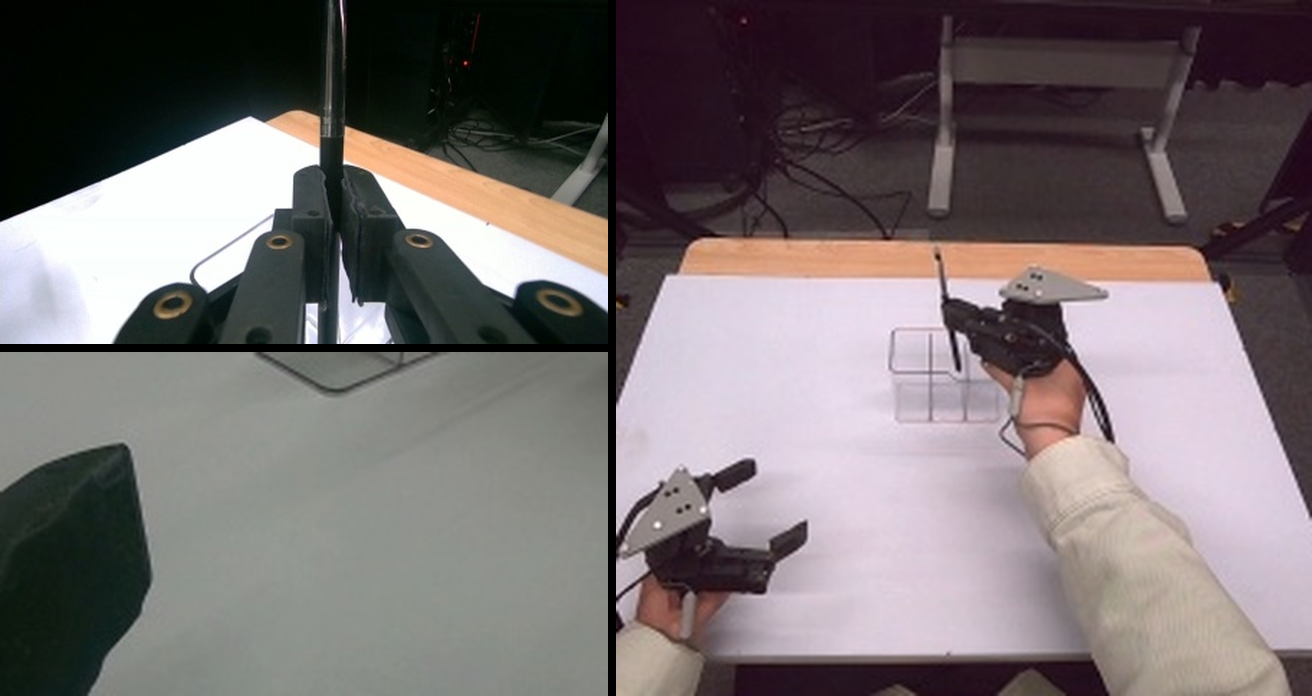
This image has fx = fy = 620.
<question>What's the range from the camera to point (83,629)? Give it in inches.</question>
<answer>approx. 3.1 in</answer>
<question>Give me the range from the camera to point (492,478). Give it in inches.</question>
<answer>approx. 8.8 in</answer>
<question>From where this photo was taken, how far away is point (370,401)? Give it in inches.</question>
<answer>approx. 10.4 in</answer>
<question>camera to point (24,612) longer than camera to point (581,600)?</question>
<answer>no</answer>
